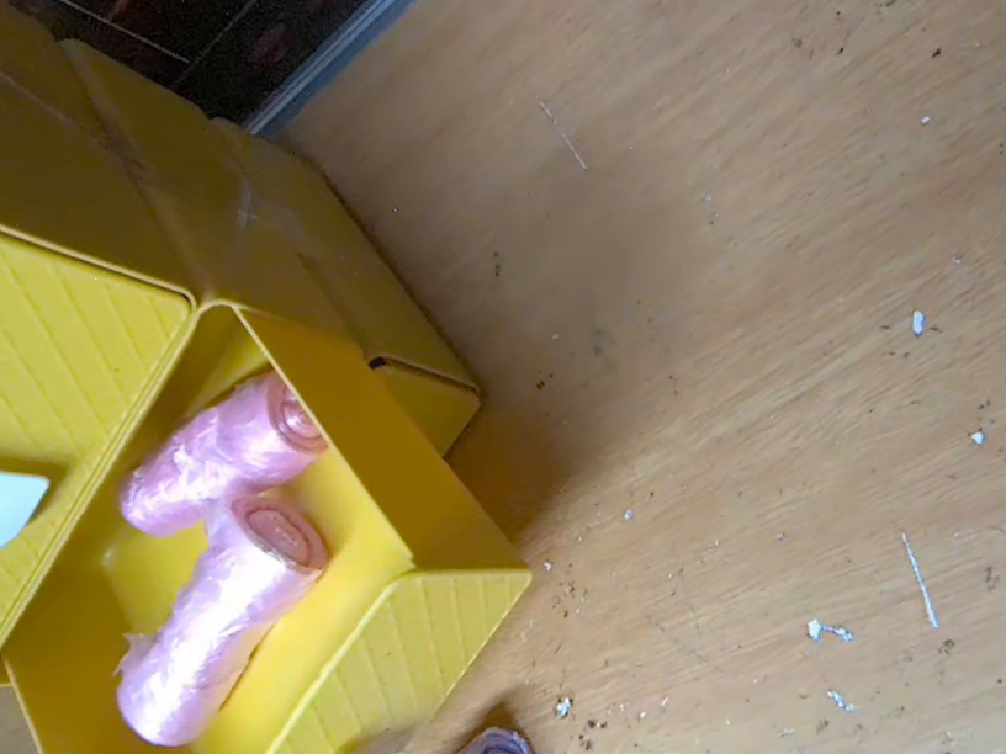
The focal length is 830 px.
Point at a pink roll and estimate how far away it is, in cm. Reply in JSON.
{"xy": [259, 569], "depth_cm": 31.0}
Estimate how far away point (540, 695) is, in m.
0.37
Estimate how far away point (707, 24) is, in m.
0.38
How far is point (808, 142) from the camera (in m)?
0.34
